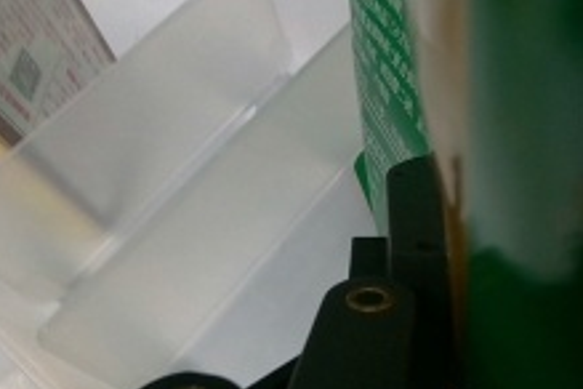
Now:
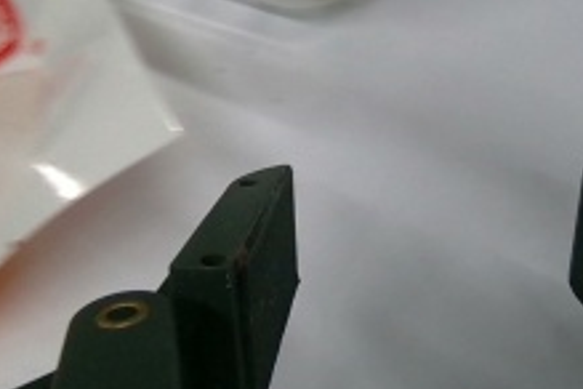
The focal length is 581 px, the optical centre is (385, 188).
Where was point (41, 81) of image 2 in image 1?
out of view
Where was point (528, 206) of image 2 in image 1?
out of view
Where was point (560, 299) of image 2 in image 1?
out of view
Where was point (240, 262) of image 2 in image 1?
on the gripper
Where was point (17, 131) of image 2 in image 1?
out of view
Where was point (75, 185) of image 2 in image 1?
out of view
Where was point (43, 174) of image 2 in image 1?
out of view
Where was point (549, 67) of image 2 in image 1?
out of view
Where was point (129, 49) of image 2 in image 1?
out of view
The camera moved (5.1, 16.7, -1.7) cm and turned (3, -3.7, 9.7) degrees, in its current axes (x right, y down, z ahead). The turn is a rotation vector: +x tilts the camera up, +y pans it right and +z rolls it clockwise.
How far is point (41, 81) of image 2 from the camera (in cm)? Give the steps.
Same point in image 1: out of view, so can't triangulate
Estimated depth ≈ 15.0 cm
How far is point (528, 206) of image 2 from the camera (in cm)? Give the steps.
Same point in image 1: out of view, so can't triangulate
Estimated depth ≈ 12.7 cm
